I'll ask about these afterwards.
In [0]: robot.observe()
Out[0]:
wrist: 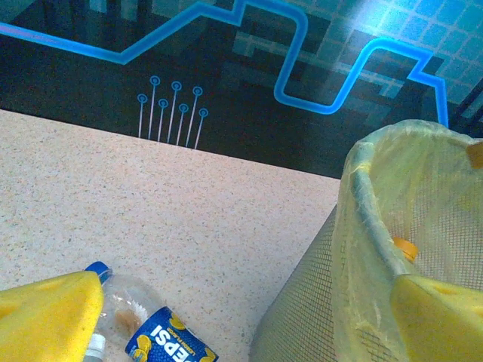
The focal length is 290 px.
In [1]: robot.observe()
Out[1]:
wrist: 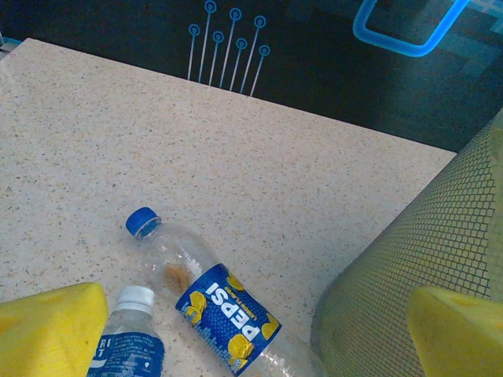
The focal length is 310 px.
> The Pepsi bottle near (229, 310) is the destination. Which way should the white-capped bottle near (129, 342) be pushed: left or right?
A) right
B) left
A
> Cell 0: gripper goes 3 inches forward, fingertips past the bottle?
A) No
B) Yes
A
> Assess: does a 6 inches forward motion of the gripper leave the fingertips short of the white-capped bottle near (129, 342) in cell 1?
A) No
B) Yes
A
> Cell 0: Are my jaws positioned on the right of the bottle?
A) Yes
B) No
A
